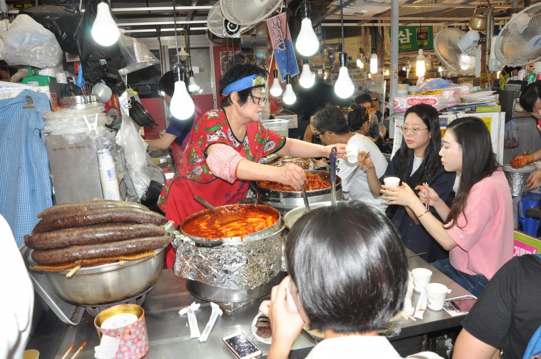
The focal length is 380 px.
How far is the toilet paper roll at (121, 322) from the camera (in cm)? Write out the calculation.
Endpoints: (100, 327), (137, 316)
Actual size ≈ 14.8 cm
Apparent size = √((137 − 100)² + (327 − 316)²) = 39 px
Depth = focal length × actual size / apparent size = 380 × 14.8 / 39 = 144.2 cm
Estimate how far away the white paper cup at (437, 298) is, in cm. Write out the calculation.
Endpoints: (436, 282), (436, 311)
Actual size ≈ 12.2 cm
Apparent size = 311 − 282 = 29 px
Depth = focal length × actual size / apparent size = 380 × 12.2 / 29 = 159.9 cm
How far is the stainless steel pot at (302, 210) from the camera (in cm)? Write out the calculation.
Endpoints: (287, 229), (346, 200)
Actual size ≈ 37.3 cm
Apparent size = √((346 − 287)² + (229 − 200)²) = 66 px
Depth = focal length × actual size / apparent size = 380 × 37.3 / 66 = 214.8 cm
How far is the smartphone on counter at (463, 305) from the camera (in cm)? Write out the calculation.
Endpoints: (449, 301), (476, 300)
Actual size ≈ 11.7 cm
Apparent size = √((476 − 449)² + (301 − 300)²) = 27 px
Depth = focal length × actual size / apparent size = 380 × 11.7 / 27 = 164.7 cm
